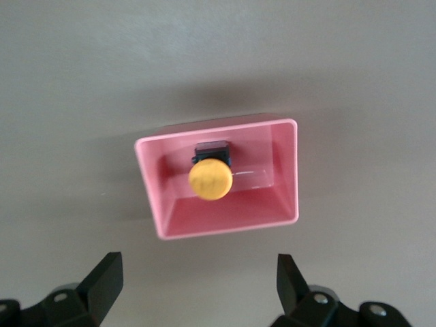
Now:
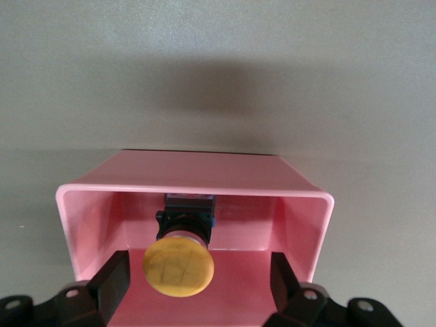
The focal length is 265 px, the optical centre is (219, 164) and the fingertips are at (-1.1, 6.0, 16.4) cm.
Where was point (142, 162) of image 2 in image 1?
[178, 127]
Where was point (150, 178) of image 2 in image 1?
[186, 130]
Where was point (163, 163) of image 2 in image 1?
[191, 125]
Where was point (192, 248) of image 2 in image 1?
[216, 163]
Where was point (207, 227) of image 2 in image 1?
[225, 160]
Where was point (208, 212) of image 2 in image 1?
[224, 153]
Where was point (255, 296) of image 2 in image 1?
[267, 209]
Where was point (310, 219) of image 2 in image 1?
[286, 141]
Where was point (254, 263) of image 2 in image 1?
[265, 193]
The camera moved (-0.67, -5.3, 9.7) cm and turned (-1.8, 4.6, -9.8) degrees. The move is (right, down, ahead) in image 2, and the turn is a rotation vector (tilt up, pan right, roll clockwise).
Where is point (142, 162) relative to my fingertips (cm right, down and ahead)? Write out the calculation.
Match in image 1: (178, 127)
Lens distortion: small
Corrected for the turn = (178, 127) rotated by (1.8, -4.6, 9.8) degrees = (164, 109)
Parallax in y = 109 - 162 = -53 px
Pixels from centre = 109 - 164 = -55 px
Depth = (focal length × move down - pixels from centre × move ahead) / parallax = (265 × (-5.3) - (-55) × 9.7) / (-53) = (-1404.5 - (-533.5)) / (-53) = -871 / (-53) = 16.4 cm
Right of the camera = (x - centre x) × depth / focal length = (142 - 219) × 16.4 / 265 = -4.8 cm
Down from the camera = (y - centre y) × depth / focal length = (162 - 164) × 16.4 / 265 = -0.1 cm
From the fingertips = (right, down, depth) - fingertips = (-4.8, -0.1, 16.4) - (-1.1, 6.0, 16.4) = (-3.7, -6.1, 0.0) cm
Between the fingers? no
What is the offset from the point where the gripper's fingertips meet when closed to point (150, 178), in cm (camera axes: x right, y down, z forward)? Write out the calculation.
Match in image 1: (186, 130)
Lens distortion: small
Corrected for the turn = (186, 130) rotated by (1.8, -4.6, 9.8) degrees = (171, 114)
Parallax in y = 114 - 178 = -64 px
Pixels from centre = 114 - 164 = -50 px
Depth = (focal length × move down - pixels from centre × move ahead) / parallax = (265 × (-5.3) - (-50) × 9.7) / (-64) = (-1404.5 - (-485)) / (-64) = -919.5 / (-64) = 14.4 cm
Right of the camera = (x - centre x) × depth / focal length = (150 - 219) × 14.4 / 265 = -3.7 cm
Down from the camera = (y - centre y) × depth / focal length = (178 - 164) × 14.4 / 265 = 0.8 cm
From the fingertips = (right, down, depth) - fingertips = (-3.7, 0.8, 14.4) - (-1.1, 6.0, 16.4) = (-2.6, -5.2, -2.0) cm
Between the fingers? no
